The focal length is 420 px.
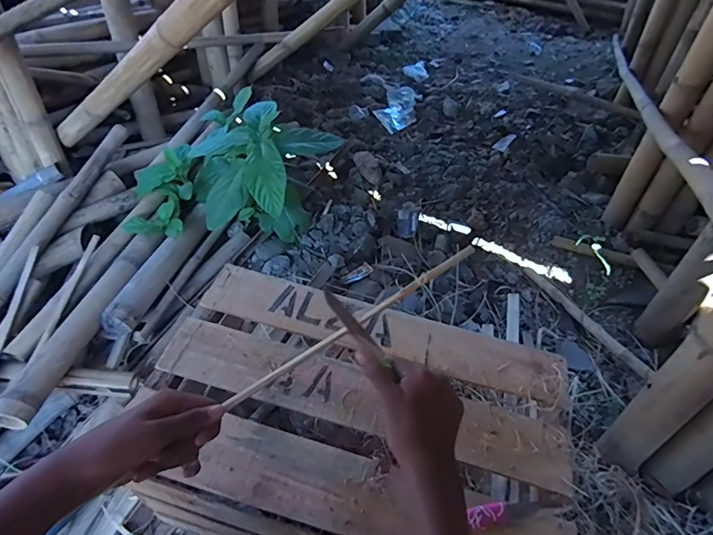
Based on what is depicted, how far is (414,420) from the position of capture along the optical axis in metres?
0.394

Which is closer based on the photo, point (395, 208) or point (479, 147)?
point (395, 208)

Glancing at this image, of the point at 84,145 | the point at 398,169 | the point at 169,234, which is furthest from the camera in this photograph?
the point at 398,169

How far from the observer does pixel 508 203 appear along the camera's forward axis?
160.5cm

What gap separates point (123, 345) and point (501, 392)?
838 mm

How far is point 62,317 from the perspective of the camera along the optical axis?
977 millimetres

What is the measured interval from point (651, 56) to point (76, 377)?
2.564 m

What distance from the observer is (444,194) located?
1.634 metres

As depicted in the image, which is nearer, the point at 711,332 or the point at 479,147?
the point at 711,332

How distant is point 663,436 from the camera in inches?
32.50

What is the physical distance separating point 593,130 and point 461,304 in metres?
1.382

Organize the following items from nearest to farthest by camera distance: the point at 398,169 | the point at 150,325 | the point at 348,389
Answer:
the point at 348,389
the point at 150,325
the point at 398,169

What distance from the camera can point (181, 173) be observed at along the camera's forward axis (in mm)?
1248

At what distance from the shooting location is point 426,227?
1.492m

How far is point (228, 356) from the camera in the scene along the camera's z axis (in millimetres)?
625

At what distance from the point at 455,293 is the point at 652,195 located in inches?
31.43

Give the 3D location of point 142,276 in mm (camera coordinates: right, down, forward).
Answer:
(-531, 23, 1052)

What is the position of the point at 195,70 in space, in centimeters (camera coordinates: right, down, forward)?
(-69.2, -84.8, 183.0)

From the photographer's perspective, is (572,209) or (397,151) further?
(397,151)

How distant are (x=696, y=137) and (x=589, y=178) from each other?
46.4 centimetres

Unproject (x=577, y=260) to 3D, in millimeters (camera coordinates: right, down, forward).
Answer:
(737, -24, 1410)

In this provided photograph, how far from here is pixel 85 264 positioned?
106.3 cm

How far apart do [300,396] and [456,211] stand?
1135 millimetres
